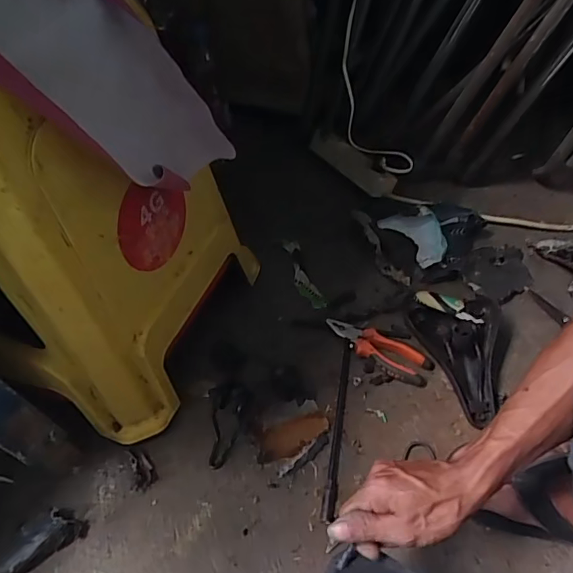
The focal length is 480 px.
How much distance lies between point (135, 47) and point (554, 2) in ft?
1.97

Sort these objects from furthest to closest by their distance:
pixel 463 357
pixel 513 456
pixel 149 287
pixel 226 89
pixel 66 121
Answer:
pixel 226 89 → pixel 463 357 → pixel 149 287 → pixel 513 456 → pixel 66 121

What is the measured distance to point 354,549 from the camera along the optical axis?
0.44 meters

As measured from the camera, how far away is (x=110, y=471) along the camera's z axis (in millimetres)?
652

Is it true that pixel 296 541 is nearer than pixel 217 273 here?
Yes

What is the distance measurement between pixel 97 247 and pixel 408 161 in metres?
0.57

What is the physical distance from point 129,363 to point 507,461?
428 mm

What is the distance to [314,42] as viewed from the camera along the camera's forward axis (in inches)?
38.15

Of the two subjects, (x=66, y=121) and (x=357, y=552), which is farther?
(x=357, y=552)

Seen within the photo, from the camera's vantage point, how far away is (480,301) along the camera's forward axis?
29.17 inches

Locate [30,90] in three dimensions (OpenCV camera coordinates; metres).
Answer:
(-0.189, -0.145, 0.357)

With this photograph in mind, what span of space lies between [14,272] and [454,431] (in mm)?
565

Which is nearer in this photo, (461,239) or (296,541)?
(296,541)

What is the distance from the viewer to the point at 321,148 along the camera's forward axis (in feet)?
3.27

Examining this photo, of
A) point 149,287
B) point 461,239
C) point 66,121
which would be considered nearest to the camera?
point 66,121

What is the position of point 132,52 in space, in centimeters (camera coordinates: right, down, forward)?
(-14.0, -21.3, 44.1)

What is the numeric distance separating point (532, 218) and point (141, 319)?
28.55 inches

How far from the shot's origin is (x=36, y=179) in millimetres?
406

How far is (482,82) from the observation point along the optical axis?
0.80 meters

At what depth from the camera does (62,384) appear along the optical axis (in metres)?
0.57

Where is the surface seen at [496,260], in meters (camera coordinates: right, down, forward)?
(0.358, -0.044, 0.826)

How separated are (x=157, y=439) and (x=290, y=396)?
7.70 inches

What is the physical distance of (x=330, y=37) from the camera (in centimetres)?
96.7
